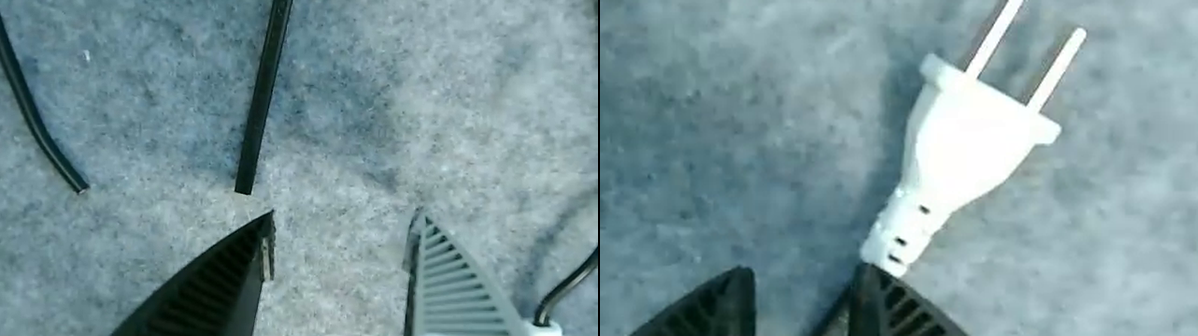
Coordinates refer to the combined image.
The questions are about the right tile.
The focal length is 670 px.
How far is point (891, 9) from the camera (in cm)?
12.4
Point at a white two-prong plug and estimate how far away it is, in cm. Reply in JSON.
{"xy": [966, 143], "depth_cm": 11.4}
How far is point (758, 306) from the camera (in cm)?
13.4
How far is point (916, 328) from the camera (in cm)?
10.6
